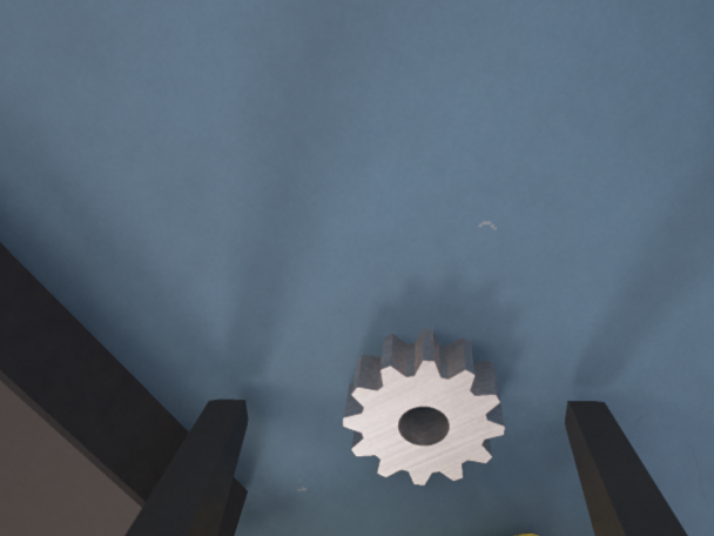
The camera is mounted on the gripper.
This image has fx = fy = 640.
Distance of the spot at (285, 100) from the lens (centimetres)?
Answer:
10.8 cm
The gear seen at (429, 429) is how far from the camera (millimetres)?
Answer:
131 mm
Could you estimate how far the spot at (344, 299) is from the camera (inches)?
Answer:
5.0 in
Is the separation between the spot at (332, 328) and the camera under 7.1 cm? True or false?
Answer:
false
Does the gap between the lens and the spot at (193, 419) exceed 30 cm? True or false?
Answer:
false
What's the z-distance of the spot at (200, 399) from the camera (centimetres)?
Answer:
14.1 cm
